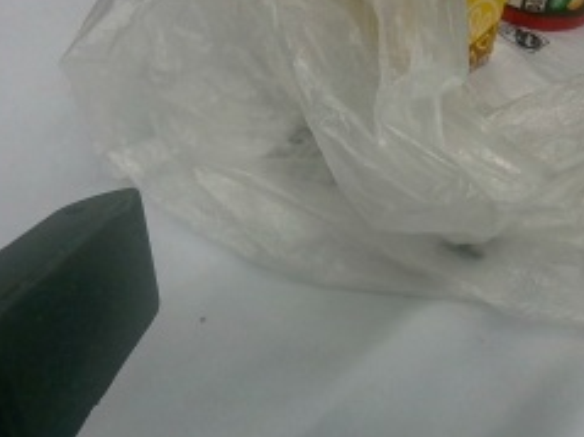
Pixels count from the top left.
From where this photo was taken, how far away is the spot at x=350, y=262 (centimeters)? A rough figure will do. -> approx. 16 cm
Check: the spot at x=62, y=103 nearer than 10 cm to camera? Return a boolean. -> false
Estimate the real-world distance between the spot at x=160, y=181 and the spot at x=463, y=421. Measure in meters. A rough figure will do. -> approx. 0.12 m
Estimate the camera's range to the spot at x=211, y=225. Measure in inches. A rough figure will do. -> approx. 7 in
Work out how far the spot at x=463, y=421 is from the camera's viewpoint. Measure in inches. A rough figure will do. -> approx. 5 in
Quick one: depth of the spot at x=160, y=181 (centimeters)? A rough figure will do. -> approx. 18 cm
